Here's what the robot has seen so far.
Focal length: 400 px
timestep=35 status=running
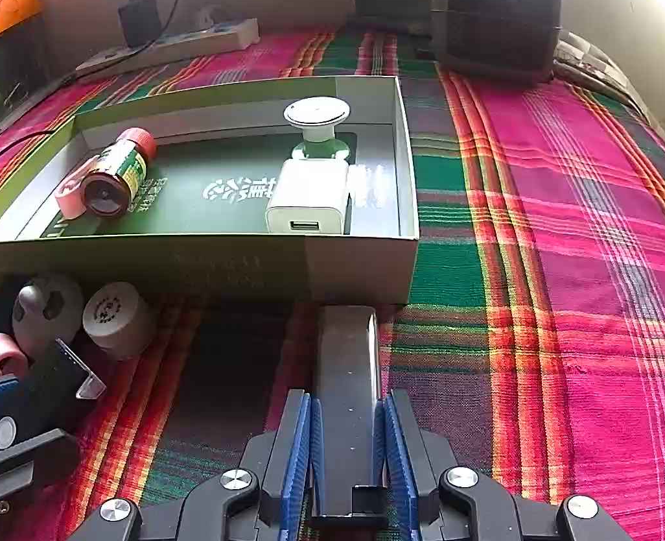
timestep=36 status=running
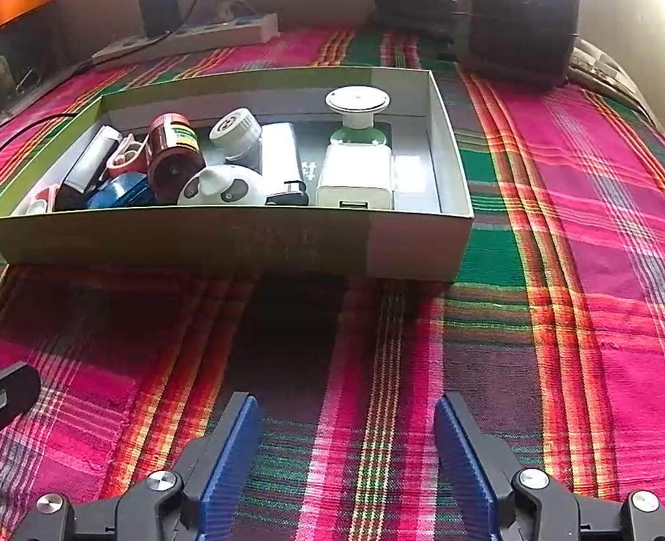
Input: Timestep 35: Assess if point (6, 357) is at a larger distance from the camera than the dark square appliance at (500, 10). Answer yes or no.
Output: no
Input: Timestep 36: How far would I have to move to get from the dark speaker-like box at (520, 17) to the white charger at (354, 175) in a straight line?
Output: Between the dark speaker-like box at (520, 17) and the white charger at (354, 175), the distance is 27.0 centimetres.
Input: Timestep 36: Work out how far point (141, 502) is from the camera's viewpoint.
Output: The camera sees point (141, 502) at a depth of 6.3 centimetres.
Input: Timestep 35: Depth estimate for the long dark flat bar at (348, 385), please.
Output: From the look of it, the long dark flat bar at (348, 385) is 12.2 centimetres from the camera.
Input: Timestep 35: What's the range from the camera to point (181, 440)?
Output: The distance from the camera to point (181, 440) is 12.1 centimetres.
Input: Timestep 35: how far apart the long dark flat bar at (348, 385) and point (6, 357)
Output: Straight-line distance, the long dark flat bar at (348, 385) to point (6, 357): 14.7 centimetres.
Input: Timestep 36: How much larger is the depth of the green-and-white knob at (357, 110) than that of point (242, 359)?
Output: The green-and-white knob at (357, 110) is more remote from the camera than point (242, 359) by 5.5 centimetres.
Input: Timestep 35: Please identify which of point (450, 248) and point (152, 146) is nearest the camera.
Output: Comparing point (450, 248) and point (152, 146), the smaller distance from the camera belongs to point (450, 248).
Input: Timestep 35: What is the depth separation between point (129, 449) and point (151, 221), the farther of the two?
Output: From the camera, point (151, 221) is more distant than point (129, 449) by 7.8 centimetres.
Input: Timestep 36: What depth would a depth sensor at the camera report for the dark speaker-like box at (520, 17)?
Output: Seen from the camera, the dark speaker-like box at (520, 17) lies at a depth of 27.9 centimetres.
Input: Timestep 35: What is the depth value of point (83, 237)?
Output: The estimated depth of point (83, 237) from the camera is 13.8 centimetres.
